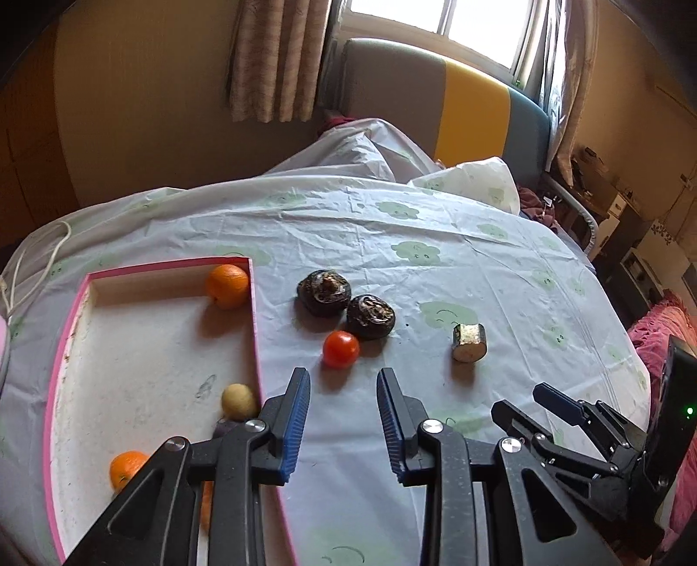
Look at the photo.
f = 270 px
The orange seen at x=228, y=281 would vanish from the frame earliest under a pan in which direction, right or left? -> right
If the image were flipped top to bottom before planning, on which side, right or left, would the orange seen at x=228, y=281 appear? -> left
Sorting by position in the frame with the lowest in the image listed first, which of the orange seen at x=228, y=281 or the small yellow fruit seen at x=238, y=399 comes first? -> the small yellow fruit
